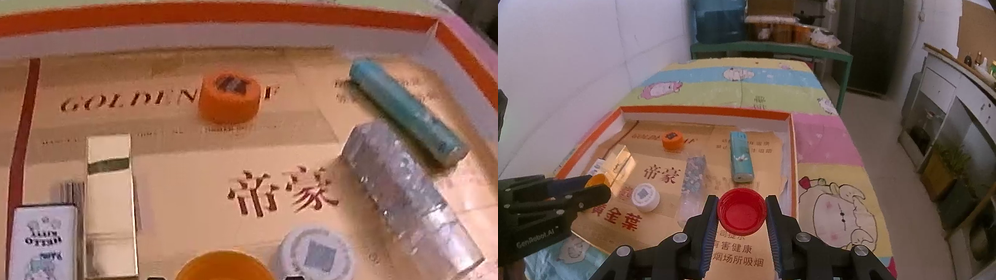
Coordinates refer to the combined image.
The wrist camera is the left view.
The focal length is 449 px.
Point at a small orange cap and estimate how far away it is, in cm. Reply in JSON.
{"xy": [229, 96], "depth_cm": 21.0}
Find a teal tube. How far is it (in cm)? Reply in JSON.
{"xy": [405, 110], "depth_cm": 22.7}
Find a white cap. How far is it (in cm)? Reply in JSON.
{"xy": [317, 260], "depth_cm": 15.7}
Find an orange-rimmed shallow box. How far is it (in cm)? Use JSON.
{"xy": [204, 14], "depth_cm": 24.1}
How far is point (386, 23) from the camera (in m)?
0.269
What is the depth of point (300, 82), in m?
0.247
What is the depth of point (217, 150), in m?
0.200
